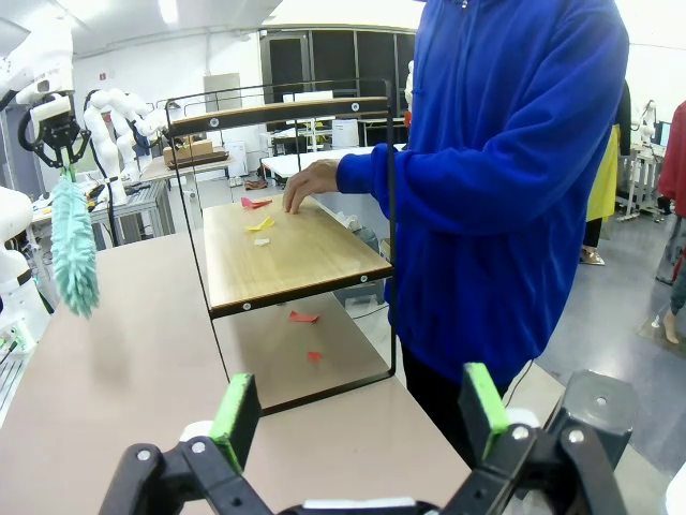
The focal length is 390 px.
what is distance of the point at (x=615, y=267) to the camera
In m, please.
about 2.368 metres
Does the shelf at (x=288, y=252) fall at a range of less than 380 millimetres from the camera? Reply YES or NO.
NO
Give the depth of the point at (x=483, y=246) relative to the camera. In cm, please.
about 47.4 centimetres
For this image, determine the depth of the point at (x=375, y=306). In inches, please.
about 91.5 inches
